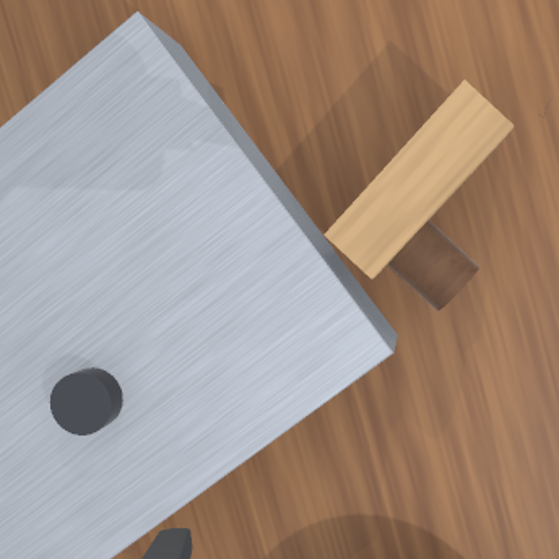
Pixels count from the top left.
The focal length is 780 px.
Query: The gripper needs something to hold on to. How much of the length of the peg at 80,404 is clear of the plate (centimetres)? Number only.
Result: 1.1
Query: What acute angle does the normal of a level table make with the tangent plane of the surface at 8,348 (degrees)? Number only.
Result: 90
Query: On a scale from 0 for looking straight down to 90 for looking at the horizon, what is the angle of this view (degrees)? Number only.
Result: 11
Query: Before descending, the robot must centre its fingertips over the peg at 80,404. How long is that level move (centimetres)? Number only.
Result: 12.2
